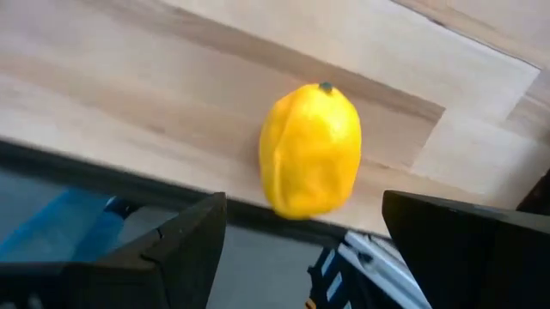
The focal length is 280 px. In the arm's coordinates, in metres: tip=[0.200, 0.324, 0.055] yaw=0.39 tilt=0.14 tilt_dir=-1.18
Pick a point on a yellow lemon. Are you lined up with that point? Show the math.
Yellow lemon: at (310, 150)
Where the gripper would land: (305, 186)
Offset right in the picture ≈ 0.001 m
Offset up in the picture ≈ 0.017 m
Picture right, in the arm's axes = (cos(yaw), sin(yaw)) = (cos(0.39), sin(0.39)) = (0.925, 0.380)
Picture up, in the arm's axes = (-sin(yaw), cos(yaw)) = (-0.380, 0.925)
Move = offset right * picture right + offset up * picture up = 0.001 * (0.925, 0.380) + 0.017 * (-0.380, 0.925) = (-0.006, 0.016) m
Goal = tip + move = (0.200, 0.324) + (-0.006, 0.016) = (0.194, 0.340) m
Length of the move = sqrt((-0.006)^2 + 0.016^2) = 0.017 m
Lined up (within 0.02 m)? 0.017 < 0.02, so yes
